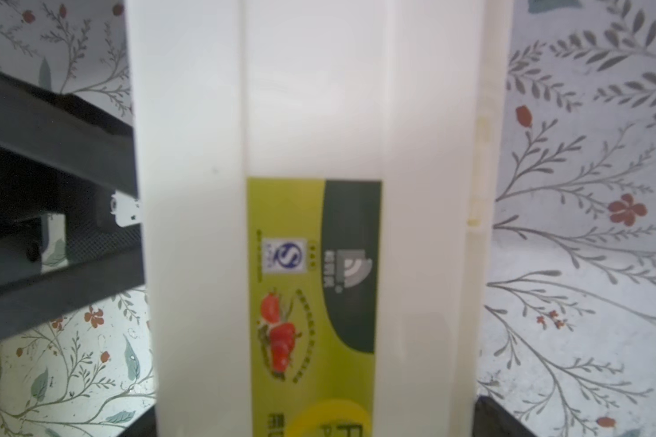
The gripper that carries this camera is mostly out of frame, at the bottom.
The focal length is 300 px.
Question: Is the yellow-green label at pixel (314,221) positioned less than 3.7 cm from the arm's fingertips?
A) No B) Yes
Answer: A)

